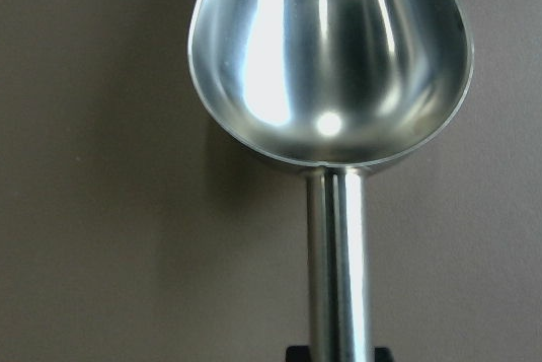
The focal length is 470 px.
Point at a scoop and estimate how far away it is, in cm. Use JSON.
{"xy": [331, 42], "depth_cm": 19.0}
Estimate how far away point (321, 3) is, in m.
0.194
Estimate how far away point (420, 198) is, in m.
0.190
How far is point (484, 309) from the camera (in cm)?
18.1
